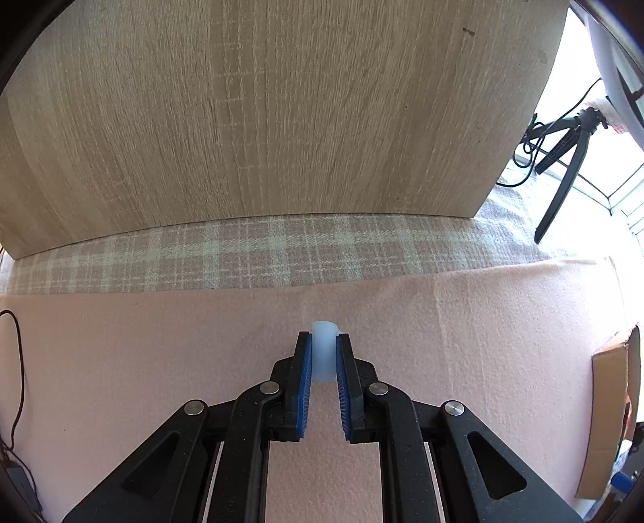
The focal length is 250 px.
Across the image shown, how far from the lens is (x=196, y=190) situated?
0.128 metres

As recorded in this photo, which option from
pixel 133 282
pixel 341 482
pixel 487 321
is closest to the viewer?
pixel 341 482

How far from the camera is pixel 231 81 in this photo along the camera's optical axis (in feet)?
0.262

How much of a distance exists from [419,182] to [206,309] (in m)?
0.159

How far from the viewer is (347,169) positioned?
136mm

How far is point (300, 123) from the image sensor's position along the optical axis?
0.350 ft

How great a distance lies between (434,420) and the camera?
0.063 m

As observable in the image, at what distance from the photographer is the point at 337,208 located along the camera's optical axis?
16.5cm

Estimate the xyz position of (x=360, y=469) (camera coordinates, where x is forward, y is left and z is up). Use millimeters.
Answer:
(110, -22, -114)

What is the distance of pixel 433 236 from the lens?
0.588 ft

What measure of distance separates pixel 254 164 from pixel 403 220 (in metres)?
0.116

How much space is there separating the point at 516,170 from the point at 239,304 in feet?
1.289

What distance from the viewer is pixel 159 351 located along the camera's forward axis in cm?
12.1

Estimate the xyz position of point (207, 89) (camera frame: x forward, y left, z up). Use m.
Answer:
(0.080, 0.053, 0.084)

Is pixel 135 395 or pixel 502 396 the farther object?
pixel 502 396

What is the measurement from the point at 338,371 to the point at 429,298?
0.307ft

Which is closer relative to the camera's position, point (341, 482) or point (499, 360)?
point (341, 482)

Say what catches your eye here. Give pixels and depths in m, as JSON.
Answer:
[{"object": "small pale translucent block", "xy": [323, 354], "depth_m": 0.110}, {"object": "wooden panel", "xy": [262, 121], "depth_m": 0.102}, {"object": "pink felt mat", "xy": [120, 363], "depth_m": 0.112}]
